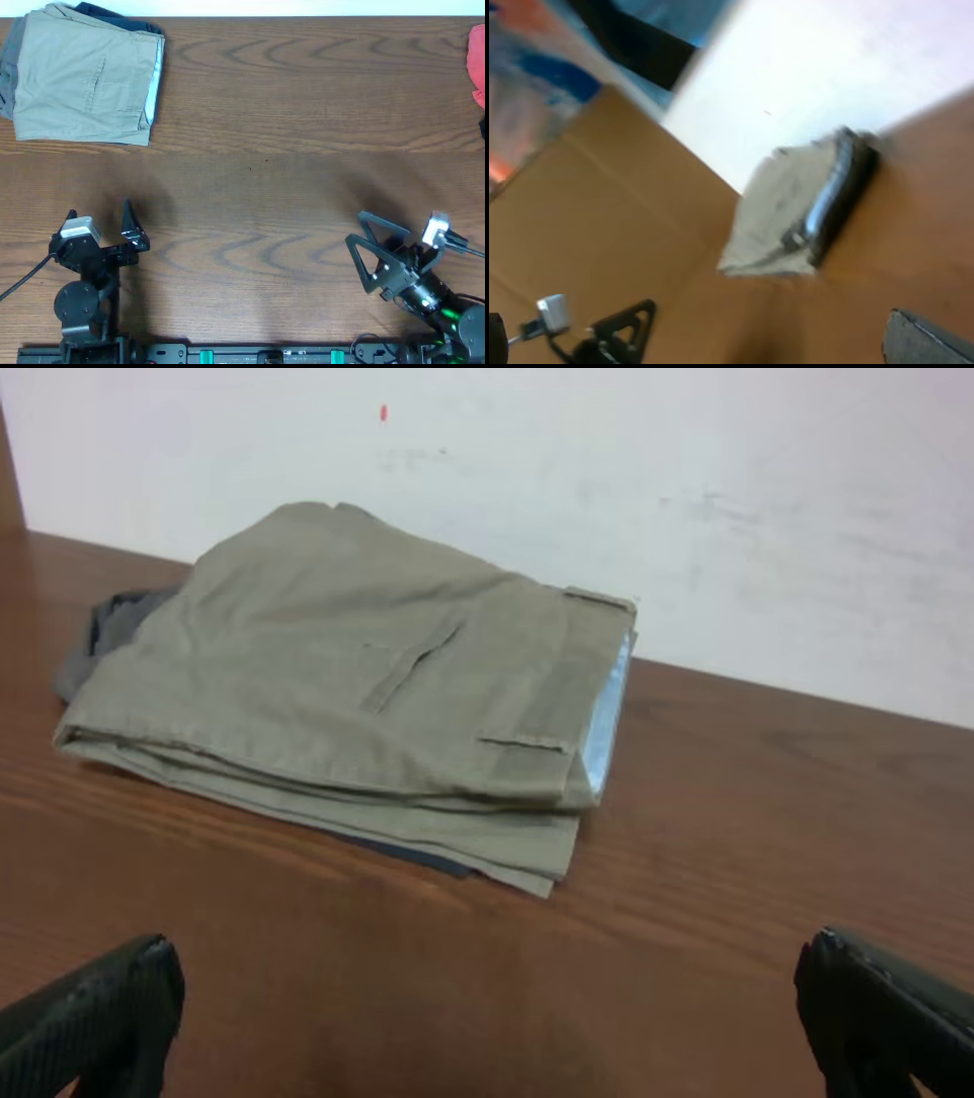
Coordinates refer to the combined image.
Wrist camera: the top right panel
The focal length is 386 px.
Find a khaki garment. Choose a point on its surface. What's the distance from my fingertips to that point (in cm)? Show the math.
Where the fingertips would meet: pixel (690, 343), depth ≈ 9.5 cm
Khaki garment: pixel (792, 222), depth ≈ 58.4 cm
Ahead = object depth - fingertip depth = 58.4 - 9.5 = 48.9 cm
Right of the fingertips ≈ 15.2 cm
Down from the fingertips ≈ -0.4 cm
Straight-line distance = sqrt(ahead^2 + right^2 + down^2) = sqrt(48.9^2 + 15.2^2 + (-0.4)^2) = 51.2 cm
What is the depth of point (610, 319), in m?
0.41
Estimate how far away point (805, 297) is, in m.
0.53
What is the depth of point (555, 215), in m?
1.00
